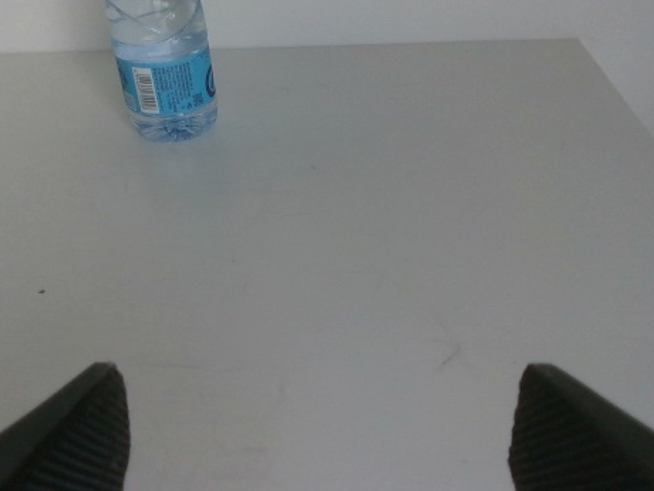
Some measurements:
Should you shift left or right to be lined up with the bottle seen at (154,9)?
Should be left.
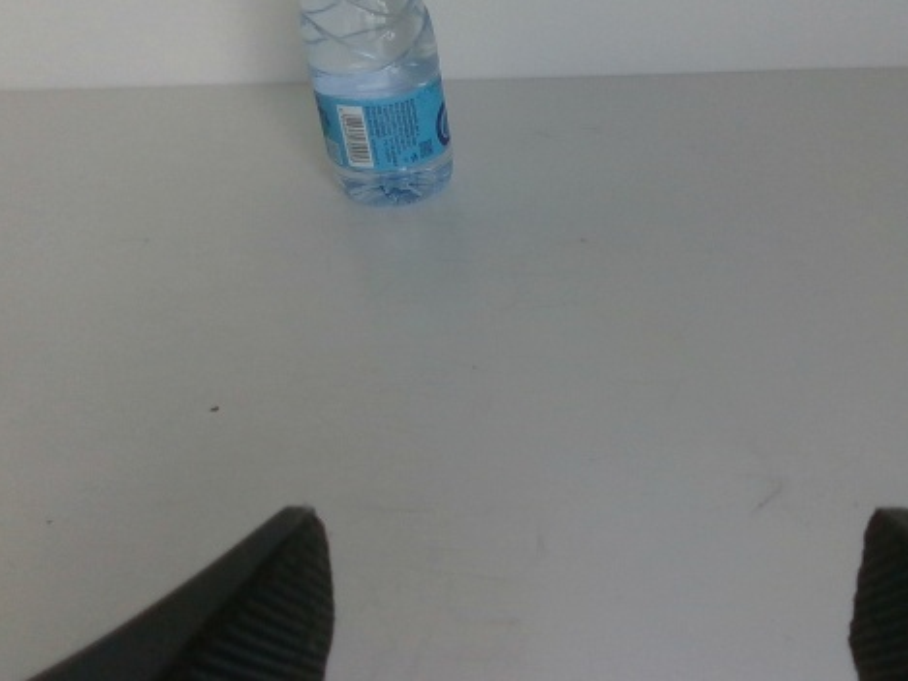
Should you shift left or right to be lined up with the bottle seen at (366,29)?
Should be left.
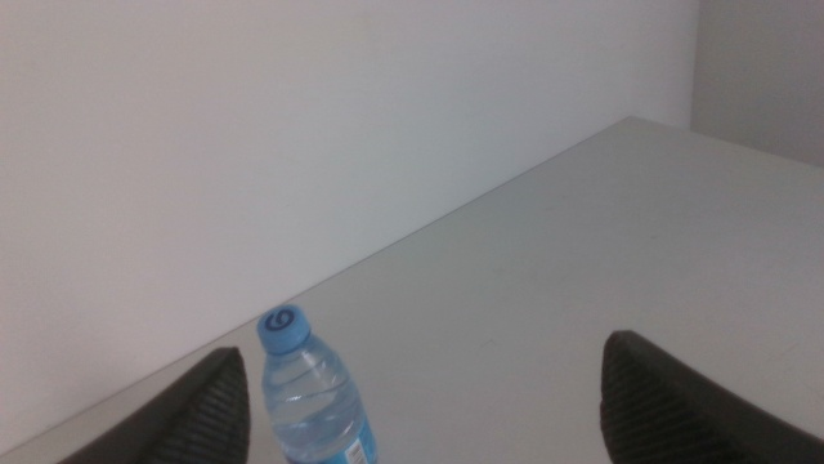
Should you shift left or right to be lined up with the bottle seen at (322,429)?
Should be left.
